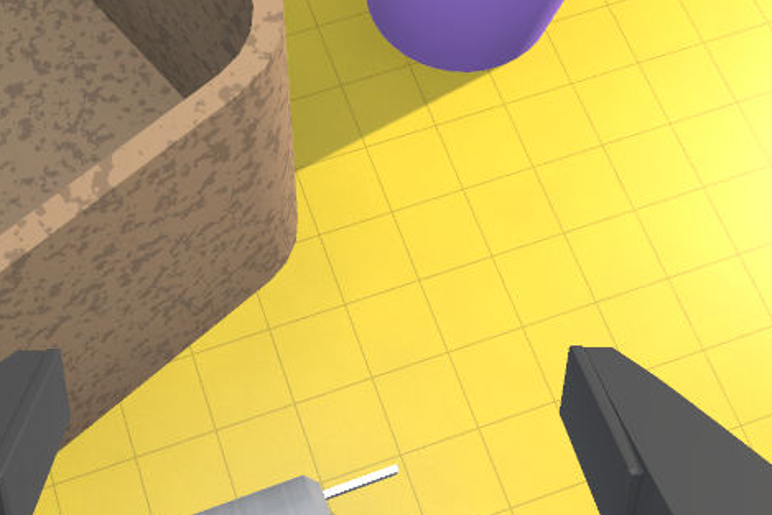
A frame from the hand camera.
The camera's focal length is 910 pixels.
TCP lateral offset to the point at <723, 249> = Right 10 cm
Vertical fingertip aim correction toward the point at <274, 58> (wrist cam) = Up
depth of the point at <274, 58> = 15 cm
